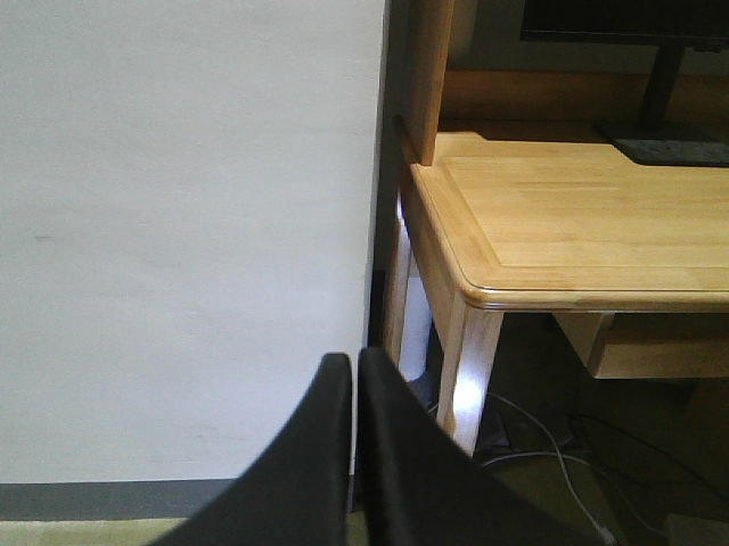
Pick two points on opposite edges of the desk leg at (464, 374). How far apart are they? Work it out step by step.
Real span ≈ 4.9 cm
Edges: (442, 370), (487, 380)
Apparent span = sqrt((487 - 442)^2 + (380 - 370)^2) = 46 px
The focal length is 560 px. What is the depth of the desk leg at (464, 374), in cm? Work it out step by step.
Distance = focal length * real span / apparent span = 560 * 4.9 / 46 = 59.7 cm
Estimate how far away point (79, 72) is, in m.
0.661
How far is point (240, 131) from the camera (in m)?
0.711
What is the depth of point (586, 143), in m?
0.861
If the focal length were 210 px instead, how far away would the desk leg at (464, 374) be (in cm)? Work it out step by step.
Distance = focal length * real span / apparent span = 210 * 4.9 / 46 = 22.4 cm
